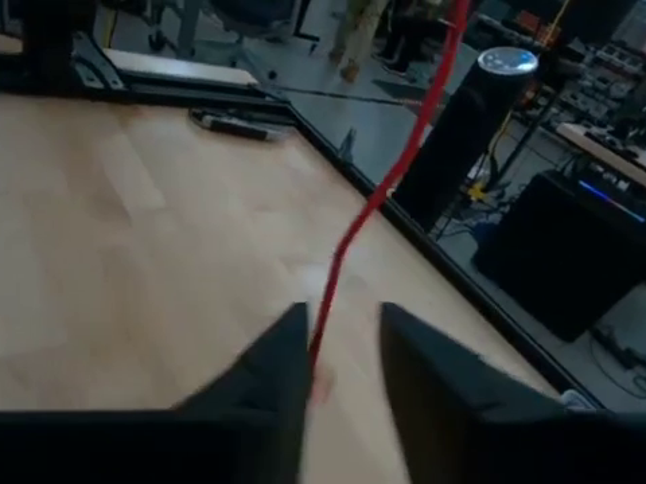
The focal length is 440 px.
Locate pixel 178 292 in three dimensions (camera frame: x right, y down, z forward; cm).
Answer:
(-12.8, 4.4, 38.1)

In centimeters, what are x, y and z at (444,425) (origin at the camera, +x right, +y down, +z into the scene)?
(2.0, 3.0, 7.1)

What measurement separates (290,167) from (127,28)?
2.974m

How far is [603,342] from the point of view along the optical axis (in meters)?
2.180

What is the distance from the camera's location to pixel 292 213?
21.66 inches

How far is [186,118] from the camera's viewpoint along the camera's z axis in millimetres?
637

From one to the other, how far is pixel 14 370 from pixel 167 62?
0.626m

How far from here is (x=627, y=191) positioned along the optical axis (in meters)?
2.202

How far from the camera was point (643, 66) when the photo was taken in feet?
13.295

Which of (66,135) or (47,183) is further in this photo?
(66,135)

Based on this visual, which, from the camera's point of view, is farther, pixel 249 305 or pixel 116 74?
pixel 116 74

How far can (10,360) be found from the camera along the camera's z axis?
0.279 m

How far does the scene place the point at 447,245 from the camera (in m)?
2.312

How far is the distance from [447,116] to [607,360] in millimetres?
1714

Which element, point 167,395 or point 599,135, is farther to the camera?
point 599,135

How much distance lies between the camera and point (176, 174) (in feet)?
1.708

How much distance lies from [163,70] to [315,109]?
8.536 feet
